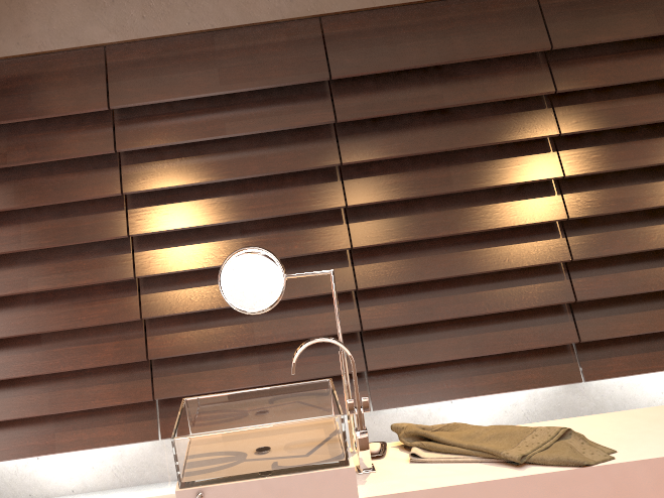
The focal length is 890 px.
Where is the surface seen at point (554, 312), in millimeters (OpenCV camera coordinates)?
(1028, 292, 4215)

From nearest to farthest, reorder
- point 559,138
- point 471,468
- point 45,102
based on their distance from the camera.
1. point 471,468
2. point 45,102
3. point 559,138

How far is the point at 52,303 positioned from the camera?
13.1 feet

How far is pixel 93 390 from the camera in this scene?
403 centimetres

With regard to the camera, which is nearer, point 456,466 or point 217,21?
point 456,466

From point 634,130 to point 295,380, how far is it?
1913 mm

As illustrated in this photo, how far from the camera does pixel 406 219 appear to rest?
4078 millimetres

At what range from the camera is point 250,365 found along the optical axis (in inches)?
161

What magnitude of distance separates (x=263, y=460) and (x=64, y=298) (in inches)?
86.9

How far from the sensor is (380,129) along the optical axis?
4045 millimetres

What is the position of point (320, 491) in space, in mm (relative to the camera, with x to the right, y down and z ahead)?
(-27, 571, 2106)

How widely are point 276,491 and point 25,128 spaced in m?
2.47

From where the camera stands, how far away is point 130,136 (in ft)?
12.8

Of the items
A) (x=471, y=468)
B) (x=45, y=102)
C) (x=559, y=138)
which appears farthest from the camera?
(x=559, y=138)

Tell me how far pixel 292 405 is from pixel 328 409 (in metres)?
0.10

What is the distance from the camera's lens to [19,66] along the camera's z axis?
12.9 ft

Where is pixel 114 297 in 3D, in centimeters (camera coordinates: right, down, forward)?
(-99, 22, 401)

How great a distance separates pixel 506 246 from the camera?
414 cm

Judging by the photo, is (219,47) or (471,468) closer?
(471,468)

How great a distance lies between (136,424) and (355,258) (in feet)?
4.15

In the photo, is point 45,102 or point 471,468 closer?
point 471,468

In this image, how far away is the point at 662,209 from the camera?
13.8ft

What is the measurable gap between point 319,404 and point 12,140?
222 centimetres
